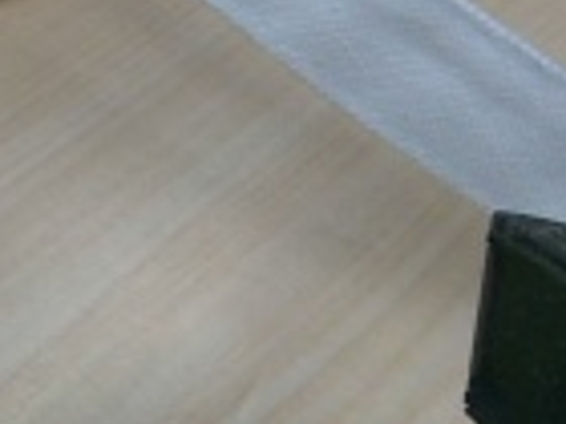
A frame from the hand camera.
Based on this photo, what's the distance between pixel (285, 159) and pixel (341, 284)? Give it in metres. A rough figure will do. 0.03
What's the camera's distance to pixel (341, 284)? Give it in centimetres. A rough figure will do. 16
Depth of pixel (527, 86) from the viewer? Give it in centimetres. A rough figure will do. 15
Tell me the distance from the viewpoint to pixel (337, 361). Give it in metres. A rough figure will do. 0.15
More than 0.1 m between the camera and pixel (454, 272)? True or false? true
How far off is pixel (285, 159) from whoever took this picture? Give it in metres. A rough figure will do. 0.18
